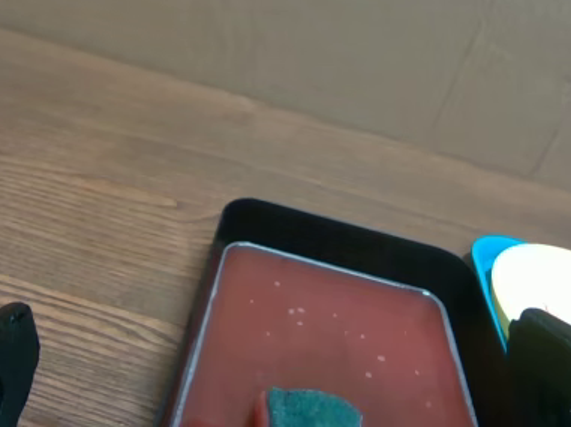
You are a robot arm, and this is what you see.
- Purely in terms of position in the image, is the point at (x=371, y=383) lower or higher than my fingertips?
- In the image, the point at (x=371, y=383) appears lower than the fingertips.
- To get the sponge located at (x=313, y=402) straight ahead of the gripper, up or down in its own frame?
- You'd move down.
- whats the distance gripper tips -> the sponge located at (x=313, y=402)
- About 177 mm from the sponge located at (x=313, y=402).
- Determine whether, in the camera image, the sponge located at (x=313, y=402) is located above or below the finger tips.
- In the camera image, the sponge located at (x=313, y=402) is below the finger tips.
